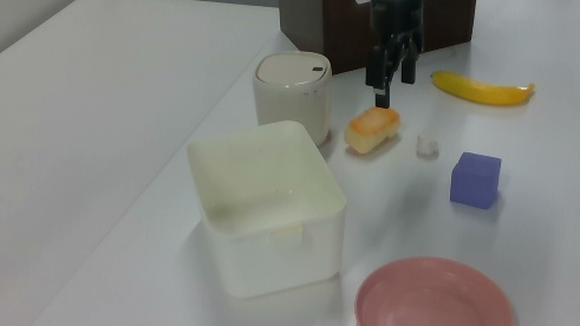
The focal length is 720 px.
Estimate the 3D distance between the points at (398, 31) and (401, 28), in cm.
0.5
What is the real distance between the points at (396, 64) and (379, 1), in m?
0.095
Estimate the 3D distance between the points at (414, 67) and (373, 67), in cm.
12.4
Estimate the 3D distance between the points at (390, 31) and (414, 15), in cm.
3.9
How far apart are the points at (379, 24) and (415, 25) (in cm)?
5.0
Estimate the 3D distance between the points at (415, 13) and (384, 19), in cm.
4.3
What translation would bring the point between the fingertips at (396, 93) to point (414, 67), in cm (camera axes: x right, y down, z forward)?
2.9, -4.2, 1.0
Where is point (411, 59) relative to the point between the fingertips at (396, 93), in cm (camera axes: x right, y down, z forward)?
2.5, -5.4, 0.6
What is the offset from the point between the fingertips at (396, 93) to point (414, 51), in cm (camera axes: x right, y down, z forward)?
2.3, -6.2, -2.6
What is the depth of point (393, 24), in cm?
102.0
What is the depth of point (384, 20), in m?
1.023
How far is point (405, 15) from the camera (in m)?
1.012
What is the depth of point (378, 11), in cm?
102.3
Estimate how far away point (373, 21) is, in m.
1.042
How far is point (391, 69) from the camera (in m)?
1.050
